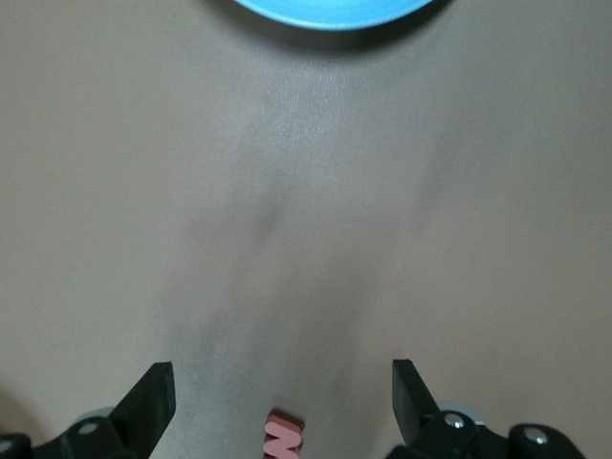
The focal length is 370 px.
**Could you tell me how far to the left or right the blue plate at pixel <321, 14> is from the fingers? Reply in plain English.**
My estimate is 1.9 cm right.

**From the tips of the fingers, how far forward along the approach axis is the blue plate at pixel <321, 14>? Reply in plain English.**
That'd be 6.2 cm.

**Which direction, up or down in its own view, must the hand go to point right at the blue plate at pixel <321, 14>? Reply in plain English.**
Move up in the image.

